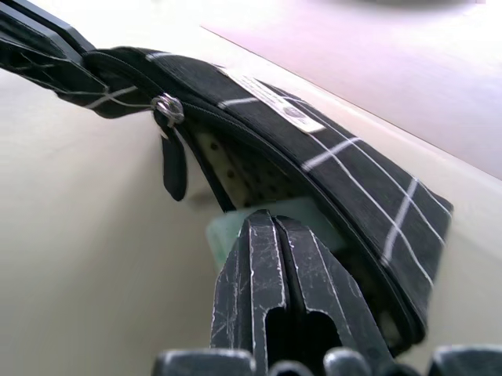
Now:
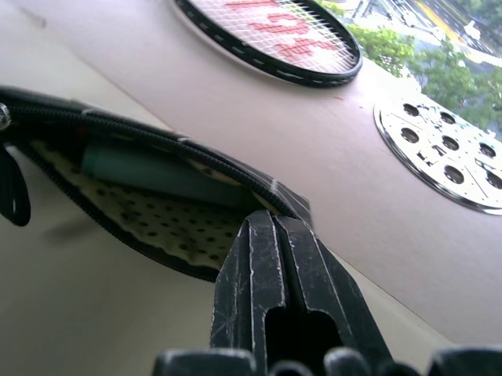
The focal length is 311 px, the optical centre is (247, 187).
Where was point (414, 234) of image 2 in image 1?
out of view
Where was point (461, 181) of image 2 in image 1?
out of view
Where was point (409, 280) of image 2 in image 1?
out of view
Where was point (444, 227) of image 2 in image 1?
out of view
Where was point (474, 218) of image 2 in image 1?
out of view
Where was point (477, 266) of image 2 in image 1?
out of view
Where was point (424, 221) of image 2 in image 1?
out of view
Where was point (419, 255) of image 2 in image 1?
out of view
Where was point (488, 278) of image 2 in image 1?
out of view
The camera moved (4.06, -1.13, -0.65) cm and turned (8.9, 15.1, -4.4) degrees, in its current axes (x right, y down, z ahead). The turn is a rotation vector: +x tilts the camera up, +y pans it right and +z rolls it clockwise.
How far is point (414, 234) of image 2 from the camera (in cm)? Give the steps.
In image 1: out of view, so can't triangulate
Depth by eye: about 25.6 cm
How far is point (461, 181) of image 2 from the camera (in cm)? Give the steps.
In image 1: out of view, so can't triangulate
Depth by eye: about 30.7 cm
